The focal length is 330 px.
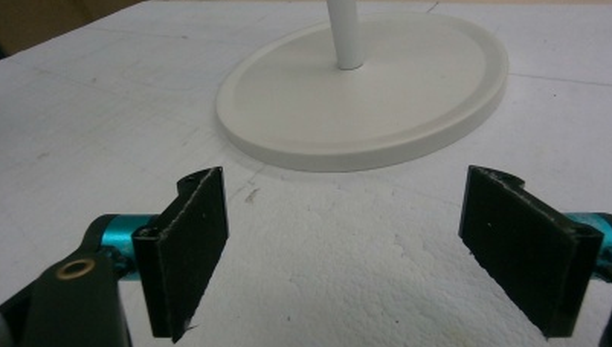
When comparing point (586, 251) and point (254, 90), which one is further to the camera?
point (254, 90)

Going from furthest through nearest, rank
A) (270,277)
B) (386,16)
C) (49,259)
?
(386,16) > (49,259) > (270,277)

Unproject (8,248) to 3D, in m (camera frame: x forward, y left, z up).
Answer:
(0.187, 0.168, -0.042)

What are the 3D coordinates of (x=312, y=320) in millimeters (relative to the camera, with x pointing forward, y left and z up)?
(121, -2, -54)

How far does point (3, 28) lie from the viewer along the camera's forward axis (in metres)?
1.31

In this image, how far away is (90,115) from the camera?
0.985ft

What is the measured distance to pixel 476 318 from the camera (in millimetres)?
109

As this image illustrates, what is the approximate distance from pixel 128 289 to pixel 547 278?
0.487ft

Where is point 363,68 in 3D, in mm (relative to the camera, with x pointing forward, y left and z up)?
(232, -41, 74)

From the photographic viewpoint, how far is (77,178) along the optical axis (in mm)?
227

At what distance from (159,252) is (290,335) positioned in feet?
0.23

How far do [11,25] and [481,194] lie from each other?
1826mm

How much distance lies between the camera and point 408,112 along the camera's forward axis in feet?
0.59

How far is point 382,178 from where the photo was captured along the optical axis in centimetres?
16.7

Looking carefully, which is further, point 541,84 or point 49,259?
point 541,84

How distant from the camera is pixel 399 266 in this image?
0.13 m

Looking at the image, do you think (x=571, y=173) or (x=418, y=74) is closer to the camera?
(x=571, y=173)

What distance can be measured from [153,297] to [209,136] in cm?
17.4

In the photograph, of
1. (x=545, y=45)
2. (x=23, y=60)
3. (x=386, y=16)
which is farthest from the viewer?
(x=23, y=60)

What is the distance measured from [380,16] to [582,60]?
6.22 inches

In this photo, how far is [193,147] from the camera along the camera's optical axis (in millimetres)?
224

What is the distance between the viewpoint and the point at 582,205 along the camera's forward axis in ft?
0.43

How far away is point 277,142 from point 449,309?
0.12 meters
